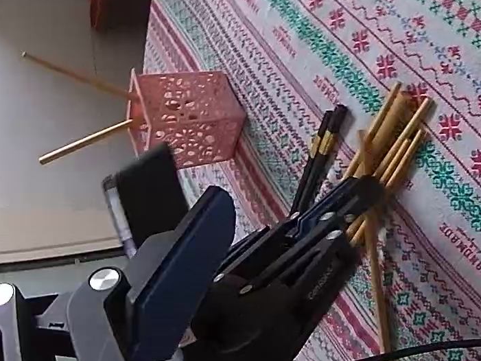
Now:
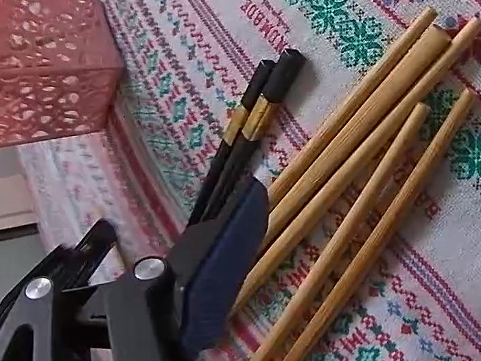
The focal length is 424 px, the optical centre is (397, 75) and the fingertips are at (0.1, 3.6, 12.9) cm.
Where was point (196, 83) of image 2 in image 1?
[293, 124]
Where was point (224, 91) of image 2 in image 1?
[309, 128]
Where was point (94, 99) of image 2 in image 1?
[226, 138]
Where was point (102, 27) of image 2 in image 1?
[228, 91]
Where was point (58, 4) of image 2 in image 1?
[195, 78]
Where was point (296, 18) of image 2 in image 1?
[341, 87]
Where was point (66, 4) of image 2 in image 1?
[200, 77]
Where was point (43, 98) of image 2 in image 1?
[191, 139]
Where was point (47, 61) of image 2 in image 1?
[192, 115]
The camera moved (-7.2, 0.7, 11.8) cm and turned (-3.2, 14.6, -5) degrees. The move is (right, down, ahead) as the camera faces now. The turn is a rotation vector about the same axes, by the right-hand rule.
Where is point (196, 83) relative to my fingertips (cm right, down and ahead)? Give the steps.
Match in image 1: (293, 124)
Lens distortion: too large to triangulate
Depth ≈ 18.0 cm
Right of the camera ≈ -9.3 cm
Down from the camera ≈ 0.4 cm
Offset = (right, down, depth) - fingertips = (-9.3, 0.4, 18.0) - (0.1, 3.6, 12.9) = (-9.4, -3.2, 5.1) cm
Between the fingers? no
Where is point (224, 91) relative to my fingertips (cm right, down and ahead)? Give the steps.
Match in image 1: (309, 128)
Lens distortion: too large to triangulate
Depth ≈ 17.1 cm
Right of the camera ≈ -7.4 cm
Down from the camera ≈ 0.7 cm
Offset = (right, down, depth) - fingertips = (-7.4, 0.7, 17.1) - (0.1, 3.6, 12.9) = (-7.5, -2.9, 4.2) cm
Between the fingers? no
